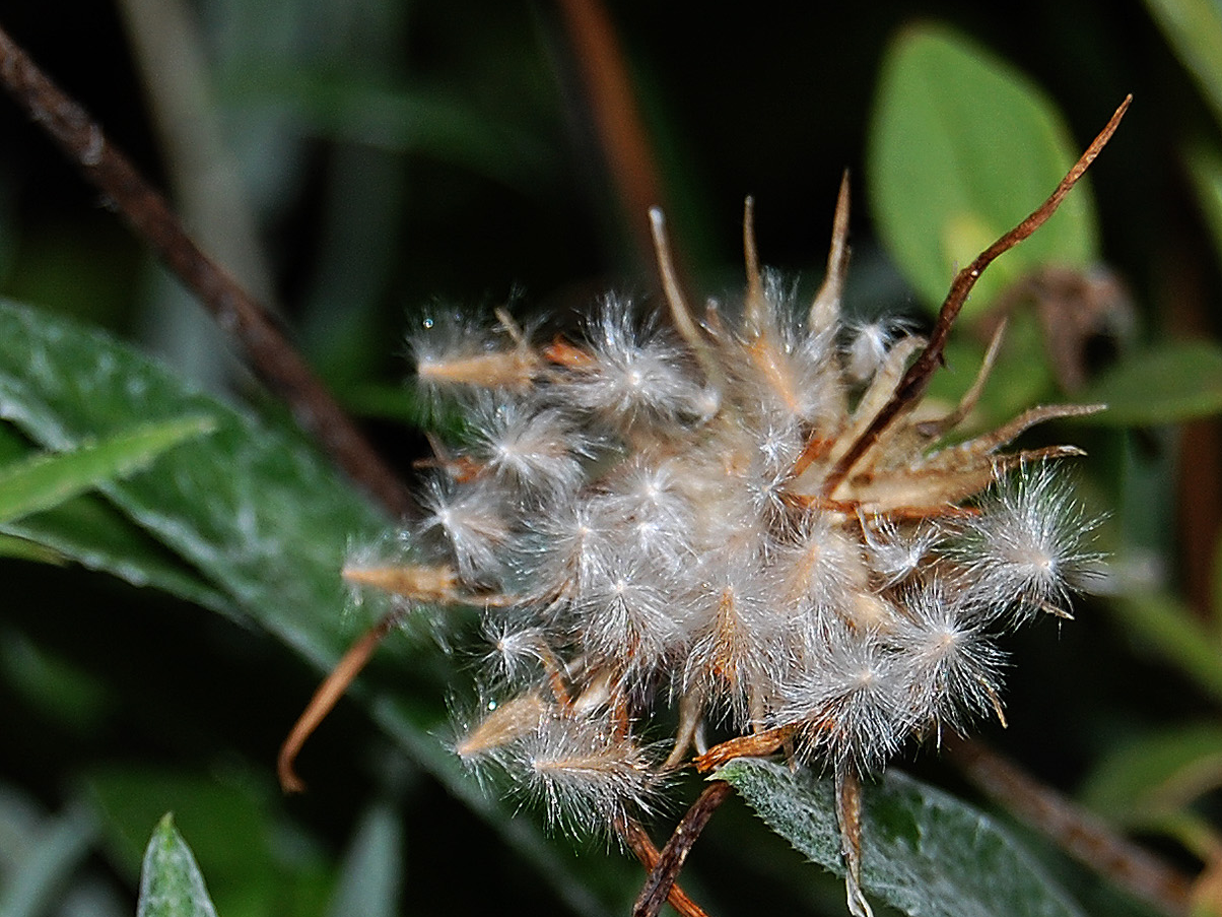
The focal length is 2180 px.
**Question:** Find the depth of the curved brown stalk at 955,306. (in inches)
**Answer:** 2.7

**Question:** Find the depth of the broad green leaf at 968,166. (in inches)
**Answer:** 4.1

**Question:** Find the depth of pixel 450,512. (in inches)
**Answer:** 3.0

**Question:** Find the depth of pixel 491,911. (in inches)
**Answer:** 4.3

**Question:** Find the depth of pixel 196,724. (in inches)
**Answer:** 4.2

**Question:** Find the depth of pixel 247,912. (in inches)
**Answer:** 4.1

